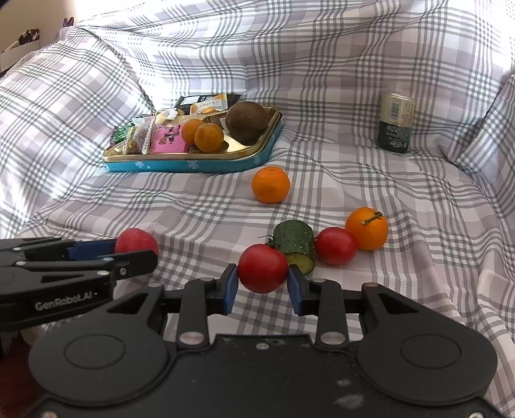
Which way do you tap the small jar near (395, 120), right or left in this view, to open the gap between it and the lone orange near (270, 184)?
right
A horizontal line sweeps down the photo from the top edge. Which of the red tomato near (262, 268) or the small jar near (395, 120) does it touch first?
the small jar
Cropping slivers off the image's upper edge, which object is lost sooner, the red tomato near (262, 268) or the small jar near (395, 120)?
the small jar
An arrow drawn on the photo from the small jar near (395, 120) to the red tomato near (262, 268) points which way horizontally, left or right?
left
